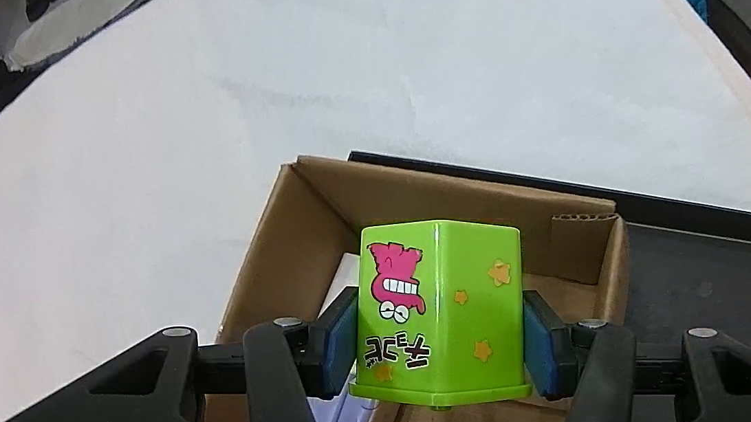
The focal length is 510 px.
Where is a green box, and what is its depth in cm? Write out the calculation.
Pixel: (441, 315)
Endpoints: (429, 220), (442, 407)
Size in pixels = √((442 − 429)² + (407 − 220)²) = 187 px
Physical size ≈ 4.3 cm
Depth = focal length × physical size / size in pixels = 510 × 4.3 / 187 = 11.7 cm
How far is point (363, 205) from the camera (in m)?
0.239
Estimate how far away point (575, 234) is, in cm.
20.2
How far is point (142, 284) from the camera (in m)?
0.318
